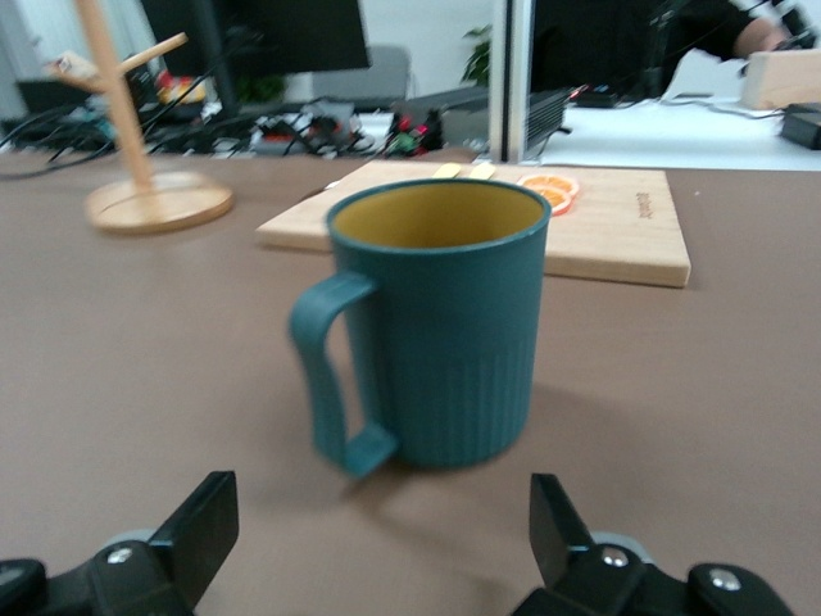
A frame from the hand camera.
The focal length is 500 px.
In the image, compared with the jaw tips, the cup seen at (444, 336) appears higher.
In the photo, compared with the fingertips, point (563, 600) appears lower.
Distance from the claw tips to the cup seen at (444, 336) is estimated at 5.8 cm.
